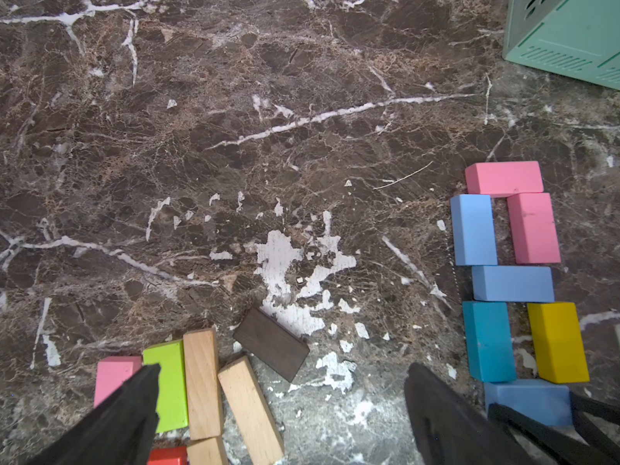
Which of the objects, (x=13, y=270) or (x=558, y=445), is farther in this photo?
(x=13, y=270)

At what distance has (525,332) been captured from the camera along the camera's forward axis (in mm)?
260

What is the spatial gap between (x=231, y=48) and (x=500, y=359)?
14.56 inches

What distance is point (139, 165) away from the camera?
23.3 centimetres

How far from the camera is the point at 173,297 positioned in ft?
0.72

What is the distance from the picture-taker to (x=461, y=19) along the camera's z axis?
0.30 m

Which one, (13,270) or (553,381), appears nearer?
(13,270)

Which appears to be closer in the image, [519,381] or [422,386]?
[422,386]

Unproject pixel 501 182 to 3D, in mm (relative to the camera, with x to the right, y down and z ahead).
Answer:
(175, -43, 261)

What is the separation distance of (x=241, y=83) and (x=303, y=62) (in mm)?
68

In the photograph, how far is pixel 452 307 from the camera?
10.01 inches

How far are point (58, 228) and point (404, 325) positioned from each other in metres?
0.33

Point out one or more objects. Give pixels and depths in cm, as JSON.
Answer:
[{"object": "spare blocks", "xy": [200, 387], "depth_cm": 20.0}, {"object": "bottom light blue block", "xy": [526, 400], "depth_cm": 23.5}]

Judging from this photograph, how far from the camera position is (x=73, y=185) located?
0.22 metres

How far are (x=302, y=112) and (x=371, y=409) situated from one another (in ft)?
0.87

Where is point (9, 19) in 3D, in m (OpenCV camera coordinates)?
(-0.312, -0.209, 0.237)

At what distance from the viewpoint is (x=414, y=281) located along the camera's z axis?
0.828 feet

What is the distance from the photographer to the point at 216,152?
0.802 feet
